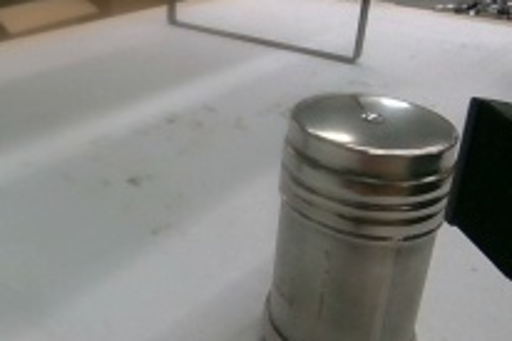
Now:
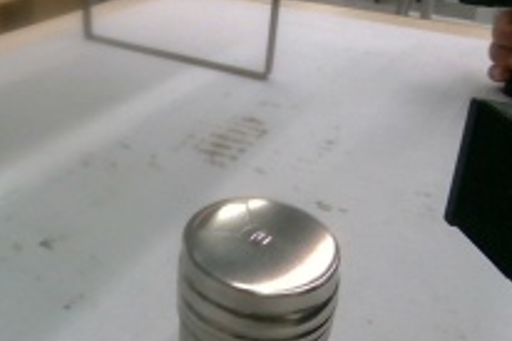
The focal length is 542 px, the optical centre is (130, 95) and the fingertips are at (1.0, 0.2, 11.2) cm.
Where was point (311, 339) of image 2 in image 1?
[426, 214]
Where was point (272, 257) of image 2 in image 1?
[385, 130]
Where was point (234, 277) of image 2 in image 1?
[347, 141]
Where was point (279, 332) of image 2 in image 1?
[392, 199]
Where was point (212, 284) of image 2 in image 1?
[323, 148]
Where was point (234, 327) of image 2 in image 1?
[344, 193]
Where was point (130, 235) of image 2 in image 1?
[216, 180]
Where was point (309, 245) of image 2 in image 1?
[425, 124]
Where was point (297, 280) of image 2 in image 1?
[412, 146]
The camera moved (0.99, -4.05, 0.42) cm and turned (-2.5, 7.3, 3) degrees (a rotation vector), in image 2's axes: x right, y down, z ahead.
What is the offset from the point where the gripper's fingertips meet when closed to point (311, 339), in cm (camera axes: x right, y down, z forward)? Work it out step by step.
In image 1: (426, 214)
Lens distortion: small
Without the rotation = (426, 214) rotated by (2.5, -7.3, -3) degrees = (345, 170)
Shift in y = 170 − 339 = -169 px
Pixels from centre = 170 − 95 = 75 px
Depth = (focal length × move down − pixels from centre × move ahead) ÷ shift = (542 × (-4.05) − 75 × 0.42) ÷ (-169) = (-2195.1 − 31.5) ÷ (-169) = -2226.6 ÷ (-169) = 13.2 cm
Right of the camera = (x − centre x) × depth ÷ focal length = (311 − 130) × 13.2 ÷ 542 = 4.4 cm
Down from the camera = (y − centre y) × depth ÷ focal length = (339 − 95) × 13.2 ÷ 542 = 5.9 cm
Offset = (right, down, depth) − fingertips = (4.4, 5.9, 13.2) − (1.0, 0.2, 11.2) = (3.4, 5.7, 2.0) cm
If I closed now, would that point be between the fingertips? no
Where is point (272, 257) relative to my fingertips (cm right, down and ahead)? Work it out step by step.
In image 1: (385, 130)
Lens distortion: small
Without the rotation = (385, 130) rotated by (2.5, -7.3, -3) degrees = (306, 94)
Shift in y = 94 − 257 = -163 px
Pixels from centre = 94 − 95 = -1 px
Depth = (focal length × move down − pixels from centre × move ahead) ÷ shift = (542 × (-4.05) − (-1) × 0.42) ÷ (-163) = (-2195.1 − (-0.42)) ÷ (-163) = -2194.68 ÷ (-163) = 13.5 cm
Right of the camera = (x − centre x) × depth ÷ focal length = (272 − 130) × 13.5 ÷ 542 = 3.5 cm
Down from the camera = (y − centre y) × depth ÷ focal length = (257 − 95) × 13.5 ÷ 542 = 4.0 cm
Offset = (right, down, depth) − fingertips = (3.5, 4.0, 13.5) − (1.0, 0.2, 11.2) = (2.5, 3.8, 2.3) cm
If I closed now, would that point be between the fingertips? no
